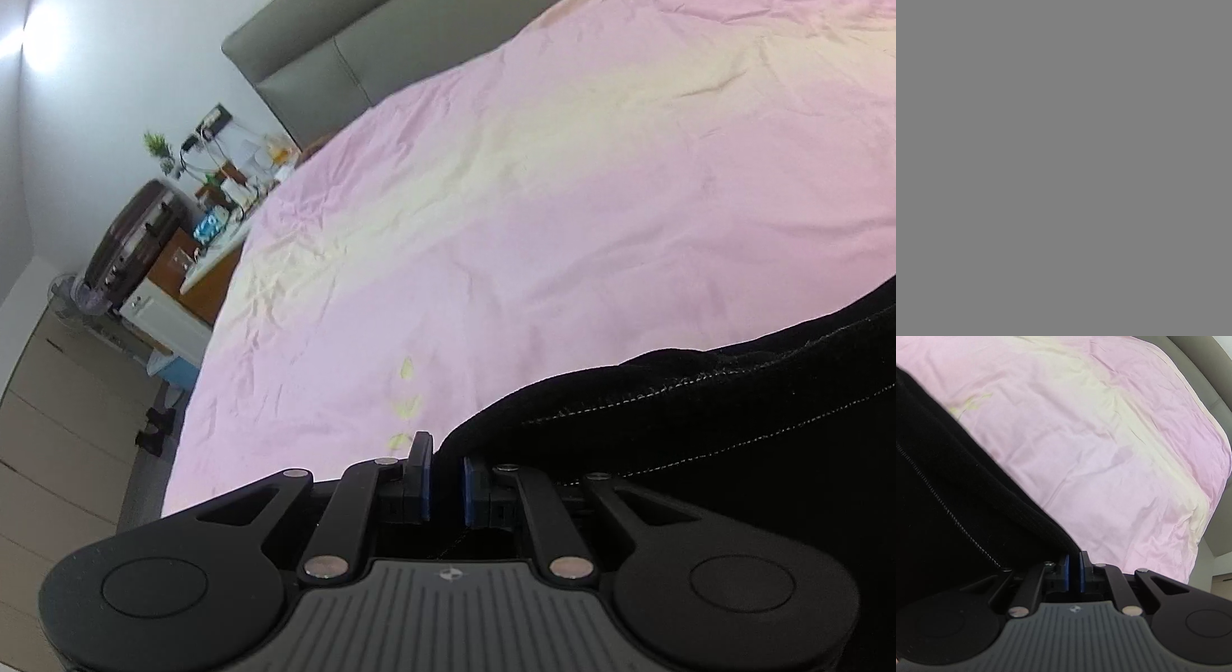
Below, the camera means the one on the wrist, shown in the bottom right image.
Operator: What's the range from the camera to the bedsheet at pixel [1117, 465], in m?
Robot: About 0.362m.
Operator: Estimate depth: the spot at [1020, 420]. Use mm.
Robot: About 299mm.
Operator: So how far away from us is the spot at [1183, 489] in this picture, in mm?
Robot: About 442mm.
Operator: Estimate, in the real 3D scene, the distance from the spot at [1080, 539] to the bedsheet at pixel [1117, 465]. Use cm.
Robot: About 17.3cm.
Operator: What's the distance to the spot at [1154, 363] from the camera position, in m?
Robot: About 0.552m.
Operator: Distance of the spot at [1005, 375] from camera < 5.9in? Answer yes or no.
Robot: No.
